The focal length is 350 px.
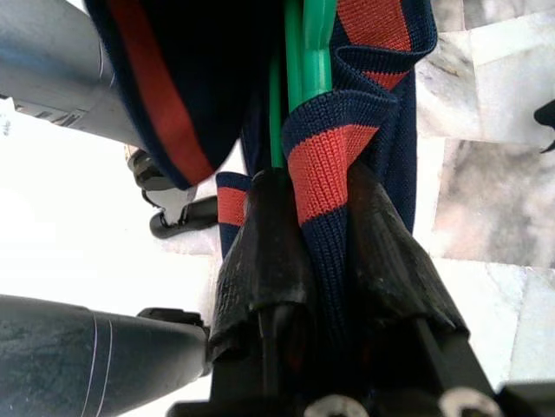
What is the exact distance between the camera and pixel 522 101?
2.925 ft

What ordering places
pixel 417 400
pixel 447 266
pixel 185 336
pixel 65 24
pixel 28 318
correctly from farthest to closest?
pixel 447 266, pixel 185 336, pixel 65 24, pixel 28 318, pixel 417 400

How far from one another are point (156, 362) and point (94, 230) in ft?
1.959

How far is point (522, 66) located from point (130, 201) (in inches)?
41.50

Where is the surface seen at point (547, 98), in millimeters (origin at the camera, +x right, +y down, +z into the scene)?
(689, -270, 893)

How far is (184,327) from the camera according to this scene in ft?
1.202

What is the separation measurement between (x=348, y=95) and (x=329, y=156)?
0.47 inches

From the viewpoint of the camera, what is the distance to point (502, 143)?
2.821 ft

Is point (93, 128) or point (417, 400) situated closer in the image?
point (417, 400)

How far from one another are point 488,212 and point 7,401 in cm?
89.7

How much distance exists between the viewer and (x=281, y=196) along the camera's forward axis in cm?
6.6

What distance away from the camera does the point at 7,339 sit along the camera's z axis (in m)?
0.185

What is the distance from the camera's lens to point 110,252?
0.771 meters

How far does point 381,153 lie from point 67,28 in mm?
254

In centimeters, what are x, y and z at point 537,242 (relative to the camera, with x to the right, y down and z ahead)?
(59.0, 8.8, 79.4)

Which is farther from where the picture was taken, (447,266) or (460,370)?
(447,266)

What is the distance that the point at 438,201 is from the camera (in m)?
0.819

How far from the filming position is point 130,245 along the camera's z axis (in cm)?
77.5

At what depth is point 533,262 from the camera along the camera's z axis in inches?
30.81

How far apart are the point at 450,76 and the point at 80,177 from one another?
3.161 feet

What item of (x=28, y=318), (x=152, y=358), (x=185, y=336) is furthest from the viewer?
(x=185, y=336)

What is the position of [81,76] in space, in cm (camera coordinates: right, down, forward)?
(-14.6, -9.4, 25.7)

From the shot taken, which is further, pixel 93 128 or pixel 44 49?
pixel 93 128
